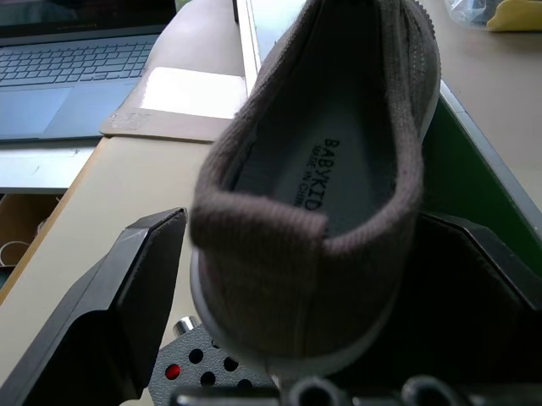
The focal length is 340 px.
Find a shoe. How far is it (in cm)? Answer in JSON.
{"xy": [307, 194], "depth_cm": 8.9}
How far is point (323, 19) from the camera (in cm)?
9.2
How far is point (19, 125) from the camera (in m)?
0.397
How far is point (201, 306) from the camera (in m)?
0.074
